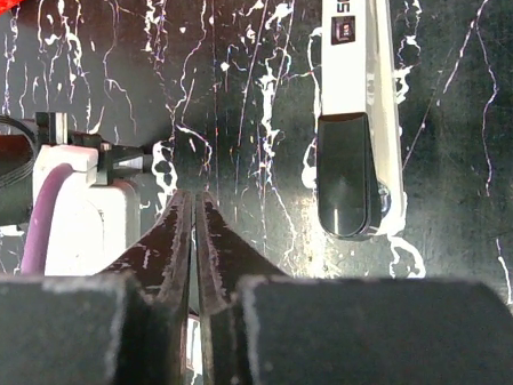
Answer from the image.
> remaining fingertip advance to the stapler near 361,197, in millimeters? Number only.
40
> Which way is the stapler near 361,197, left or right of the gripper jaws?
right
